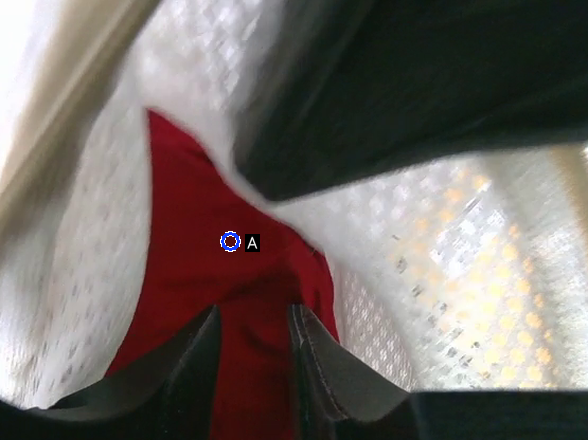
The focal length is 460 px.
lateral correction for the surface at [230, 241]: Left
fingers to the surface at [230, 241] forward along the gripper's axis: 1.6 inches
